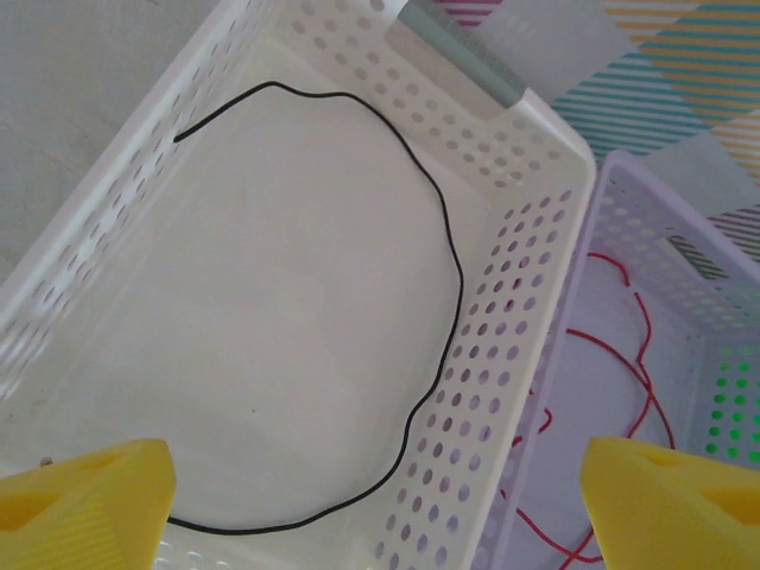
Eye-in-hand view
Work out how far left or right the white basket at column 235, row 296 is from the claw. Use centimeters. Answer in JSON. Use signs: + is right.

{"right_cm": -7.5}

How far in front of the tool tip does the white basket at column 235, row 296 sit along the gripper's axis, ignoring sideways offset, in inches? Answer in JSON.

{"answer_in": 6.1}

